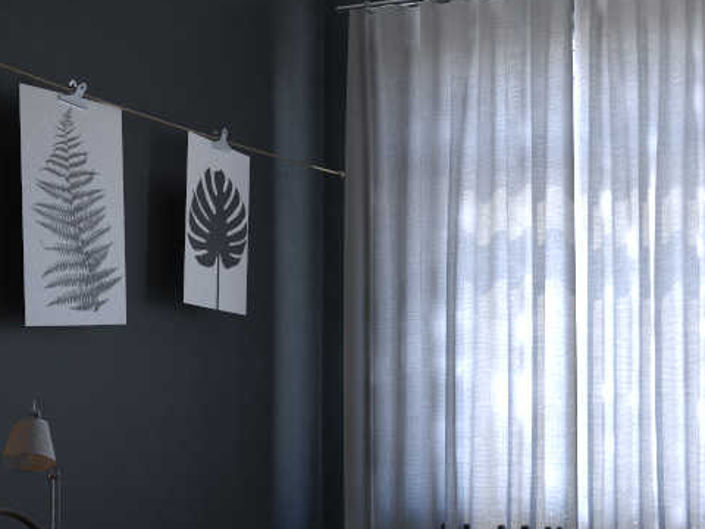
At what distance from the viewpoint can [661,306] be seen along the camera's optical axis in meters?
4.60

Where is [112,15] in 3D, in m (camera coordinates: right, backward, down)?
(-0.75, -4.22, -0.77)

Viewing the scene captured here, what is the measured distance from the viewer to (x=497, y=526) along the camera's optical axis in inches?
191

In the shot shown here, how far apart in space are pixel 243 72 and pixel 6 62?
1.32 meters

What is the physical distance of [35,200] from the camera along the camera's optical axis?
3682mm

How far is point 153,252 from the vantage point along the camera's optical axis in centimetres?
435

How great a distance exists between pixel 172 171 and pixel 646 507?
203 centimetres

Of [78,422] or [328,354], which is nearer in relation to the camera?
[78,422]

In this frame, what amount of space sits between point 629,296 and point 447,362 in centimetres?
75

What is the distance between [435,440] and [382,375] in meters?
0.34

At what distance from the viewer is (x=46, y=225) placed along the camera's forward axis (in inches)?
146

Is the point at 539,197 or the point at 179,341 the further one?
the point at 539,197

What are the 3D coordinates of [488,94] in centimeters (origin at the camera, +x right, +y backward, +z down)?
(52, -501, -64)

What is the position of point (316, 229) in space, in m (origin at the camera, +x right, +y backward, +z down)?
(-0.15, -5.43, -0.14)

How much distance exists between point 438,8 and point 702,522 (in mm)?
2222

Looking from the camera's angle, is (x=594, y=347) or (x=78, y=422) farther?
(x=594, y=347)

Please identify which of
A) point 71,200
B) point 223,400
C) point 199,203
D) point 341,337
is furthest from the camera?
point 341,337

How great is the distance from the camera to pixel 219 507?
463 cm

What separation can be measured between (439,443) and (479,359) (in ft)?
1.22

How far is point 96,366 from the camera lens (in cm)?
403

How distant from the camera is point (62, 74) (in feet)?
13.0

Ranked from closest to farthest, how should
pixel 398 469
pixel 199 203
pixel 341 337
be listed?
pixel 199 203 → pixel 398 469 → pixel 341 337

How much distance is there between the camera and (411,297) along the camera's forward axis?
5.10 meters
